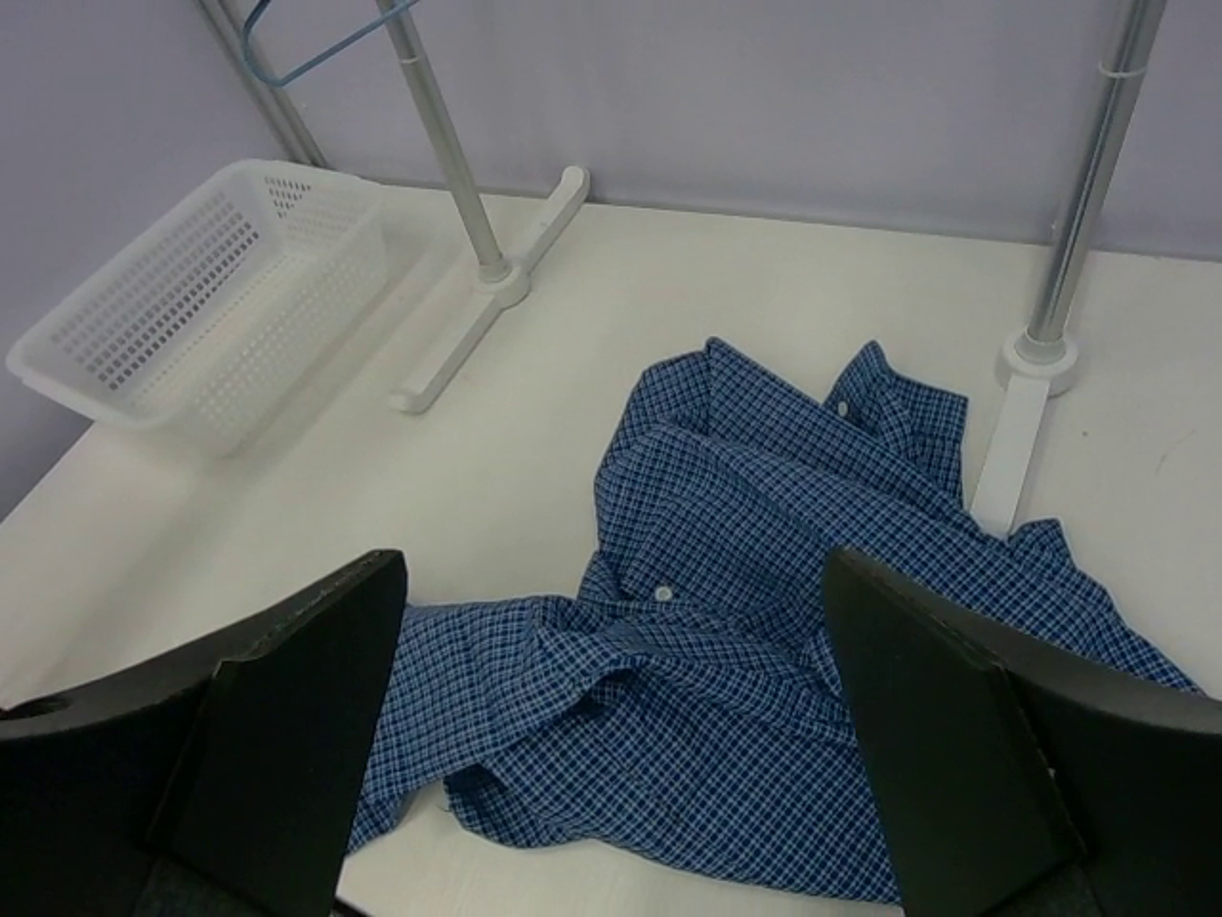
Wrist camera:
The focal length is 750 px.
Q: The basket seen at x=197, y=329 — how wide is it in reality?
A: 34.7 cm
